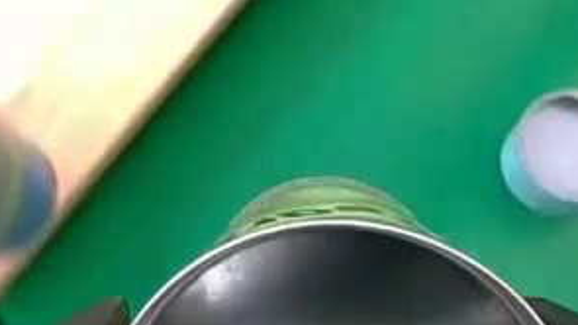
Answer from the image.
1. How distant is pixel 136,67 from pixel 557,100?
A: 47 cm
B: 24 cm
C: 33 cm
B
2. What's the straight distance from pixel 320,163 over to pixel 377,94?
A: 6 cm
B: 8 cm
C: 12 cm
A
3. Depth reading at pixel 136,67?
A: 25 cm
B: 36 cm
B
